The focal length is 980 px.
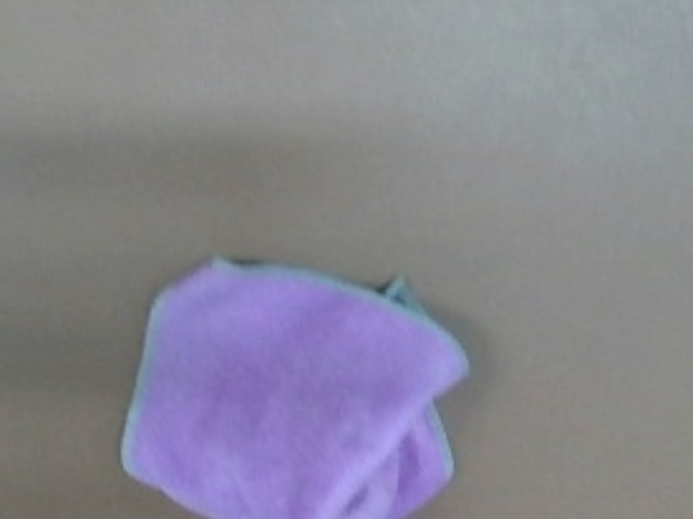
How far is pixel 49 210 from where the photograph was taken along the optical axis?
488 millimetres

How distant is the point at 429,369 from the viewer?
0.471 m

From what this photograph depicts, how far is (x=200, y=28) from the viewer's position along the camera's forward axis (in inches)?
18.48

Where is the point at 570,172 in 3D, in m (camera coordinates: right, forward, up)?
(0.108, 0.473, 0.042)

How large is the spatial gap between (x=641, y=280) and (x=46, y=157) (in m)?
0.299

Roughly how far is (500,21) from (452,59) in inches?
1.10

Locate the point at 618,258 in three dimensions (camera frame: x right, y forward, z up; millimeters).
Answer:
(134, 479, 0)

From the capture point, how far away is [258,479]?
472mm

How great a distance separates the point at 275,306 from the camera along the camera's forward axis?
0.487 m

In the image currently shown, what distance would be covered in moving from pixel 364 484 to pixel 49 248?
0.196 metres

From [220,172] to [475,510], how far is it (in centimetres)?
21.9

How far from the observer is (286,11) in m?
0.466

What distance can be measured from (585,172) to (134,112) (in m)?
0.219

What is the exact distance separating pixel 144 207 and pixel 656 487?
298 millimetres

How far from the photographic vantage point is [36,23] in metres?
0.472

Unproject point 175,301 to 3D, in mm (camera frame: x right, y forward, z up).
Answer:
(-85, 486, -21)

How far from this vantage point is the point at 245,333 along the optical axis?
1.604 feet

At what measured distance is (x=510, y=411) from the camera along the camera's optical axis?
0.497 metres
